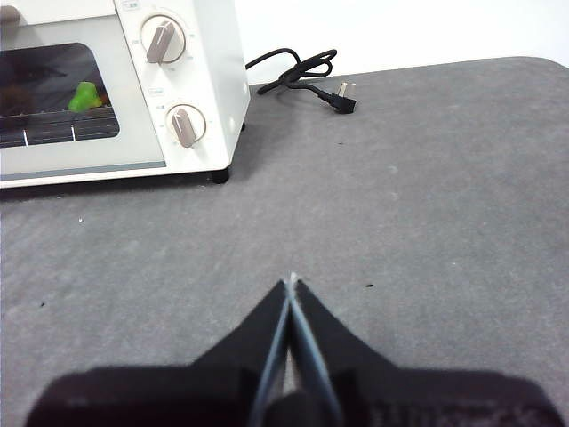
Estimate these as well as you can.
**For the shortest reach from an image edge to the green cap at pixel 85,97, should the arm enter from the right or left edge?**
left

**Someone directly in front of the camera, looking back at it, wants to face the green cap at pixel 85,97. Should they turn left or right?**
right

